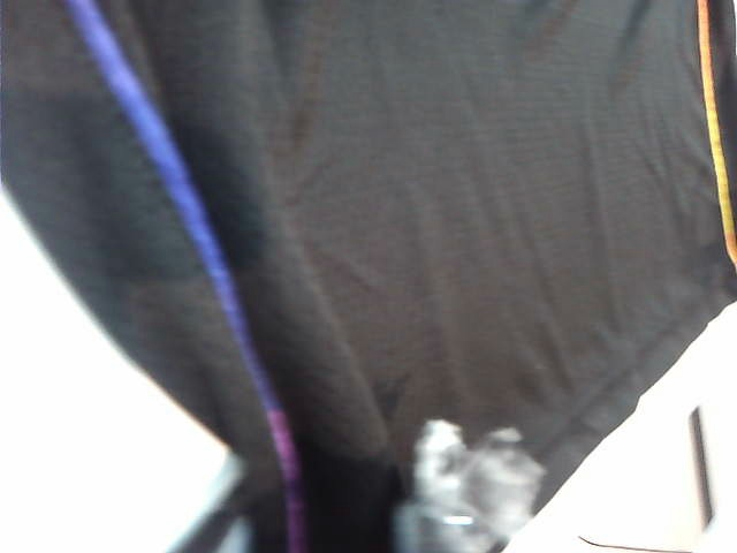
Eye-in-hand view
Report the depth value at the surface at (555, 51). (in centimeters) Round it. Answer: 18
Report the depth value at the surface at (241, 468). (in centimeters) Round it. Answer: 10
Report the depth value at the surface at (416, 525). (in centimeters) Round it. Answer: 8
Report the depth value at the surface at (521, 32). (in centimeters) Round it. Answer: 17
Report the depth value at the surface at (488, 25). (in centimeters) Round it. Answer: 16
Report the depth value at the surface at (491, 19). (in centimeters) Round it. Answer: 16
